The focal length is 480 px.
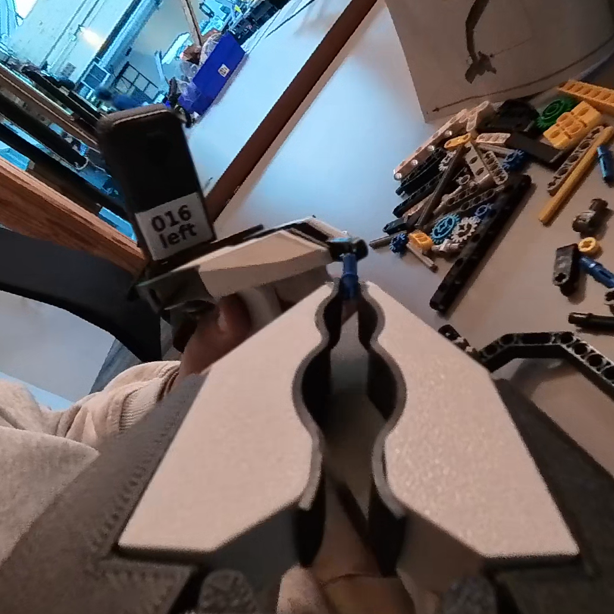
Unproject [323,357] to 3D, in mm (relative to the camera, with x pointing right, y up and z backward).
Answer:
(4, -11, -102)

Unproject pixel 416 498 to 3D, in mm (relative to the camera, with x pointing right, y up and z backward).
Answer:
(17, -29, -69)

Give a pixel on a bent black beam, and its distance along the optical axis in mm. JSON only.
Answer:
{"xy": [595, 368], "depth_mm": 157}

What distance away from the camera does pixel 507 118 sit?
29.1 cm

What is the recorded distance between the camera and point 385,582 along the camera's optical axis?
0.635ft

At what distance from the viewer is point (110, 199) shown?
3.091ft

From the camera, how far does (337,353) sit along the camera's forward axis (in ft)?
1.02

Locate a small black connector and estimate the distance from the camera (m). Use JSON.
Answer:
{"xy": [358, 248], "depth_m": 0.160}

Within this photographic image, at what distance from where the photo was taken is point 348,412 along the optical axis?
0.27 meters

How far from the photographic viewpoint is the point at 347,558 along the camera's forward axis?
0.22m

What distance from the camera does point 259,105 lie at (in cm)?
95.9

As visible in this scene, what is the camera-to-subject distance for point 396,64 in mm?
541
